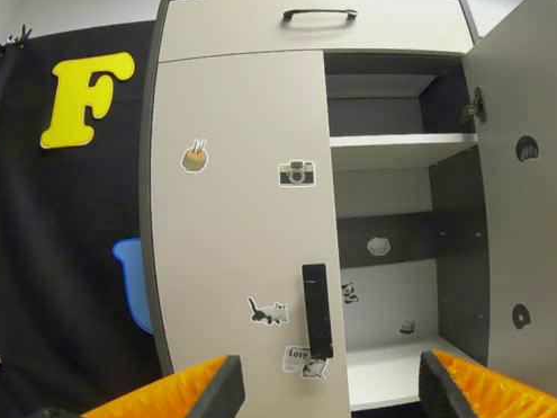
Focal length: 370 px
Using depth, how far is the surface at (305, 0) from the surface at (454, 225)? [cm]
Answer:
Roughly 55 cm
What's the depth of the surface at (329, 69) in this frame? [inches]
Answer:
Roughly 23 in
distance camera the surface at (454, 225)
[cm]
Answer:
Roughly 64 cm
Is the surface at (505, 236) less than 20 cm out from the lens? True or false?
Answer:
False
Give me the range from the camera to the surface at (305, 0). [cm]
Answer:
Roughly 51 cm
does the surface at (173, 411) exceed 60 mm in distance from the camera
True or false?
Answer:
True
